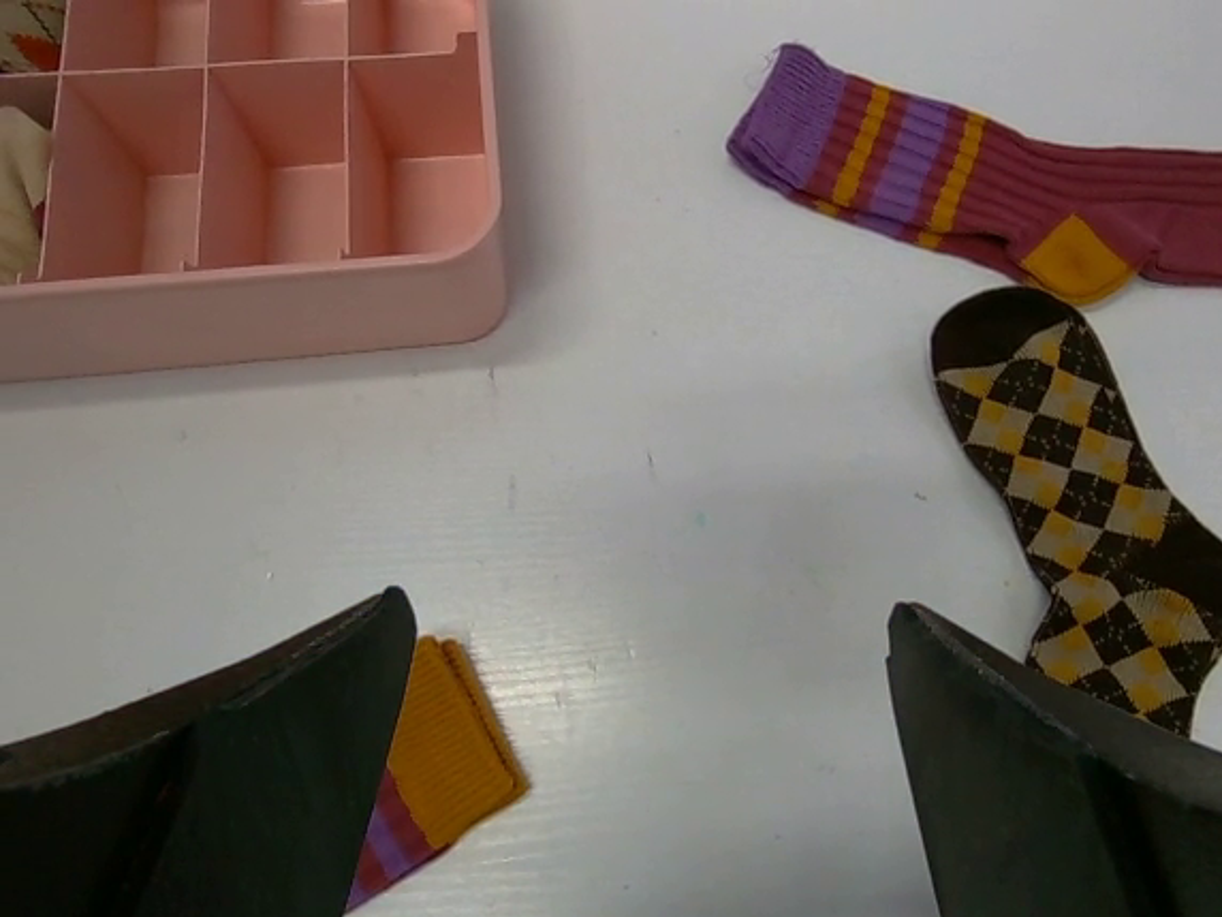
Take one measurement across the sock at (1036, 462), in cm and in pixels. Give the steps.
Physical span: about 20.4 cm
Endpoints: (942, 318), (1193, 700)
Span in the image = sqrt((1193 - 942)^2 + (700 - 318)^2) = 457 px
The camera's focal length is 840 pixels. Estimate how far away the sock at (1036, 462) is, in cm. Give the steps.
Depth = focal length * physical span / span in the image = 840 * 20.4 / 457 = 37.5 cm
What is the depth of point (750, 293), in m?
0.417
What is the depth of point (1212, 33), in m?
0.482
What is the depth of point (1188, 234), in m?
0.427
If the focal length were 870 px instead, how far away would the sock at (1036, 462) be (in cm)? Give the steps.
Depth = focal length * physical span / span in the image = 870 * 20.4 / 457 = 38.8 cm
